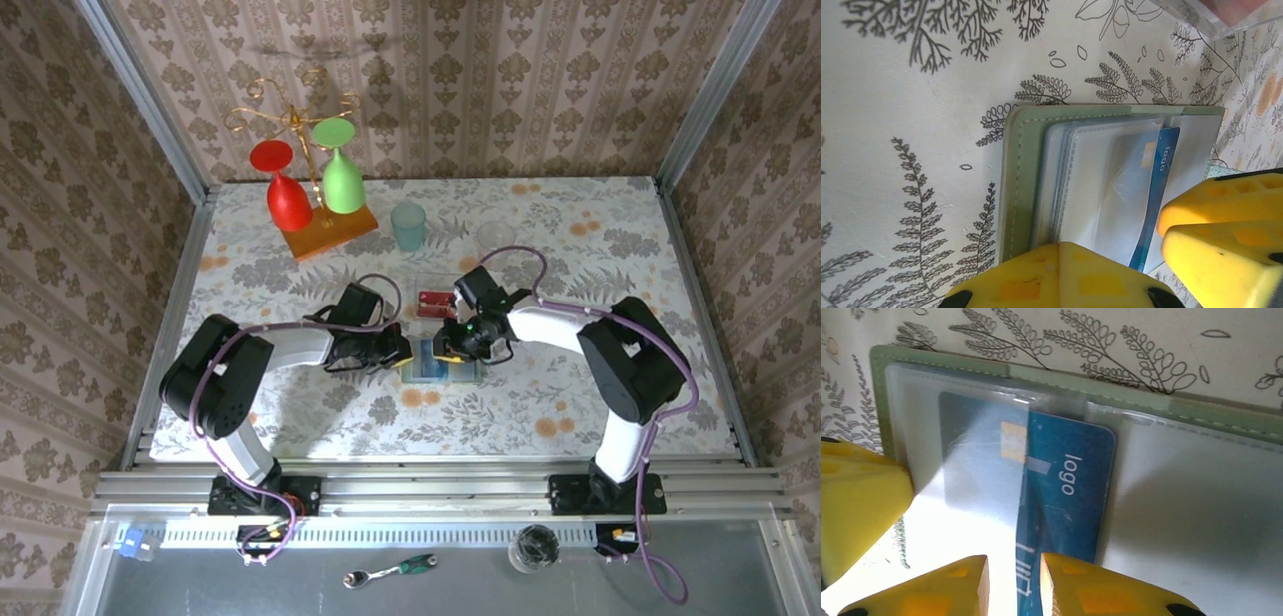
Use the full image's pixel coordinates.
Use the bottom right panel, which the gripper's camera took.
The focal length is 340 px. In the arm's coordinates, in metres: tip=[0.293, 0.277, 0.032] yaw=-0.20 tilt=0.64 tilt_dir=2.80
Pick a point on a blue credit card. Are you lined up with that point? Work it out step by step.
Blue credit card: pixel (1073, 486)
Going straight down, the gripper lands at: (1044, 541)
Offset right in the picture ≈ 0.009 m
Offset up in the picture ≈ 0.021 m
Picture right, in the arm's axes = (cos(yaw), sin(yaw)) = (cos(-0.20), sin(-0.20)) = (0.980, -0.199)
Picture up, in the arm's axes = (-sin(yaw), cos(yaw)) = (0.199, 0.980)
Move = offset right × picture right + offset up × picture up = 0.009 × (0.980, -0.199) + 0.021 × (0.199, 0.980) = (0.013, 0.019) m
New position = tip + move = (0.293, 0.277) + (0.013, 0.019) = (0.306, 0.296) m
Distance to move = √(0.013² + 0.019²) = 0.023 m
Lined up (within 0.02 m)? 0.023 ≥ 0.02, so no
